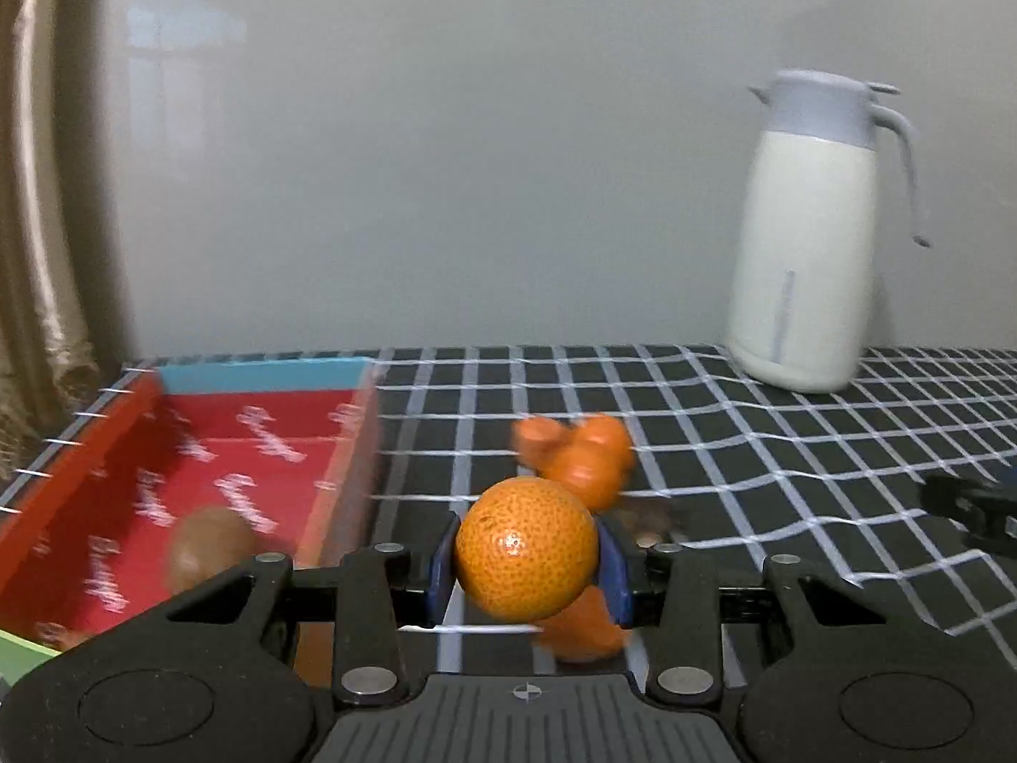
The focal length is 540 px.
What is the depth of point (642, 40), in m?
0.413
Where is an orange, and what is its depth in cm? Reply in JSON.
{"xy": [526, 543], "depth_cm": 11.8}
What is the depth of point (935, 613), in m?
0.202
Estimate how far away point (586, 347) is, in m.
0.503
